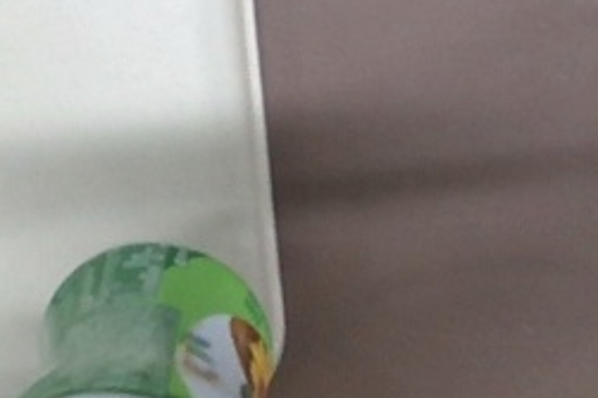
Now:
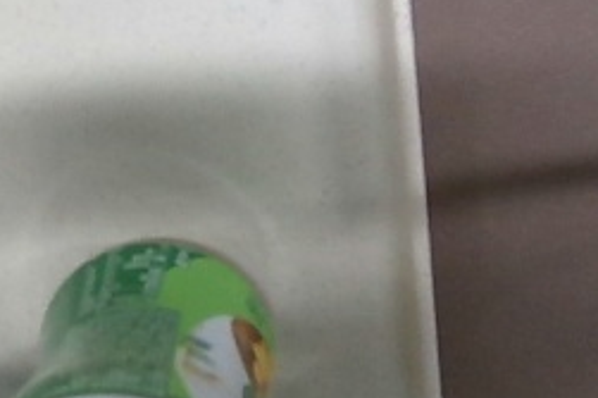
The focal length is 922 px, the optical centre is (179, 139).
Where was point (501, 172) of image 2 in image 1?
[314, 90]
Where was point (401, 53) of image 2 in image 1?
[250, 13]
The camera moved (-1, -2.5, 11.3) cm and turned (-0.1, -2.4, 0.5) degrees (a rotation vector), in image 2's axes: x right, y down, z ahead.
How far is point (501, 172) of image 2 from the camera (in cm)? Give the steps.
Same point in image 1: (314, 90)
Lens distortion: small
With the camera's turn undone = (314, 90) rotated by (0.1, 2.4, -0.5) degrees = (353, 87)
Shift in x = 353 - 501 = -148 px
Pixels from centre = 353 - 179 = 174 px
Depth = (focal length * move right - pixels from centre * move ahead) / shift = (922 * (-1) - 174 * 11.3) / (-148) = (-922 - 1966.2) / (-148) = -2888.2 / (-148) = 19.5 cm
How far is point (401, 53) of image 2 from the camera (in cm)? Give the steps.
Same point in image 1: (250, 13)
Lens distortion: small
With the camera's turn undone = (250, 13) rotated by (0.1, 2.4, -0.5) degrees = (288, 10)
Shift in x = 288 - 401 = -113 px
Pixels from centre = 288 - 179 = 109 px
Depth = (focal length * move right - pixels from centre * move ahead) / shift = (922 * (-1) - 109 * 11.3) / (-113) = (-922 - 1231.7) / (-113) = -2153.7 / (-113) = 19.1 cm
